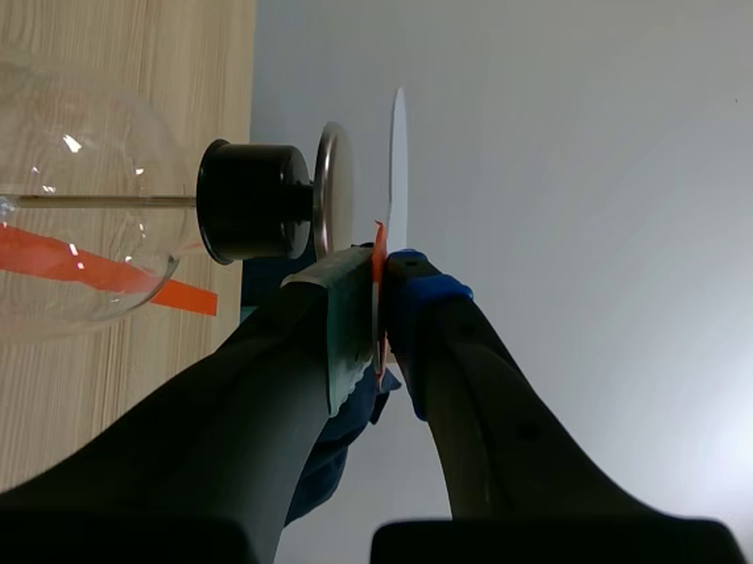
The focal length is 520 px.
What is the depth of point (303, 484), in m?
0.622
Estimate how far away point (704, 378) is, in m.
1.272
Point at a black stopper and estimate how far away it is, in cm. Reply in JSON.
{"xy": [253, 186], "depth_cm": 15.0}
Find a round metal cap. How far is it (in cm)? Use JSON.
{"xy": [335, 165], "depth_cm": 15.4}
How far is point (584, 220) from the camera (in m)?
1.019
